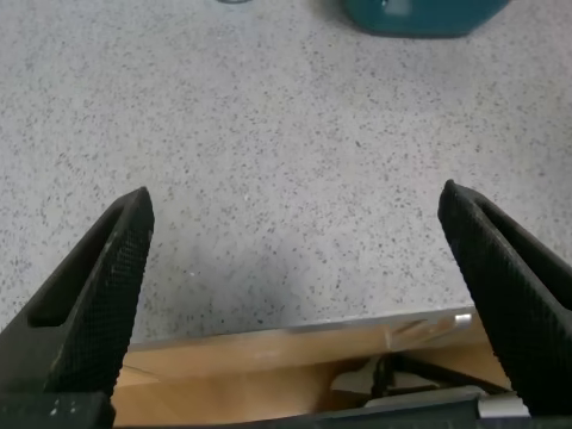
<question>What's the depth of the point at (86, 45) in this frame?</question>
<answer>About 39.0 centimetres</answer>
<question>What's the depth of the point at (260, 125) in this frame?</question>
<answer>About 35.7 centimetres</answer>
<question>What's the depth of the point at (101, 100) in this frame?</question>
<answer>About 35.9 centimetres</answer>
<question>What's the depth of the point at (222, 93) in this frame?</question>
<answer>About 37.1 centimetres</answer>
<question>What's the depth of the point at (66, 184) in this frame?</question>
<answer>About 31.7 centimetres</answer>
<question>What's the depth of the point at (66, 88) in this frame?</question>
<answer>About 36.3 centimetres</answer>
